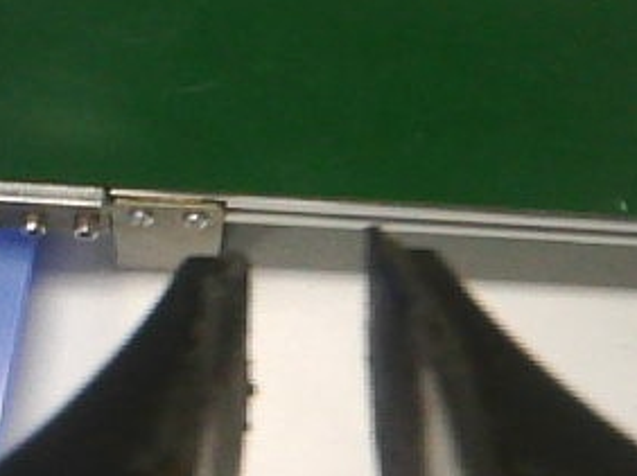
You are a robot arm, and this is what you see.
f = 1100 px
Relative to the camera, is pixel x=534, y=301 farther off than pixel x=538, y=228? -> yes
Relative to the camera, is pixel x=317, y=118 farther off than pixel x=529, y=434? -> yes
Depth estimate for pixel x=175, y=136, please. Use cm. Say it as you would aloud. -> thirty-three centimetres
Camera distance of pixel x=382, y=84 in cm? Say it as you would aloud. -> thirty-four centimetres
